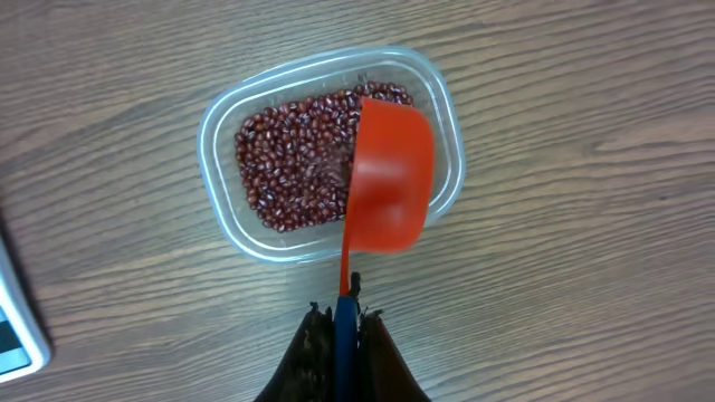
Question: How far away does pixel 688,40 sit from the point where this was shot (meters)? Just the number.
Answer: 0.307

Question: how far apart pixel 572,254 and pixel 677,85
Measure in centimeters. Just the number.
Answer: 17.1

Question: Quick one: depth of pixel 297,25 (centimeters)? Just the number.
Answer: 28.4

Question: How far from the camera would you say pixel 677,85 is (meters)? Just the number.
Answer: 0.310

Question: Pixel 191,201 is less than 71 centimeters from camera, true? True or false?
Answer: true

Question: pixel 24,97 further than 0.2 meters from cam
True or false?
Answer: true

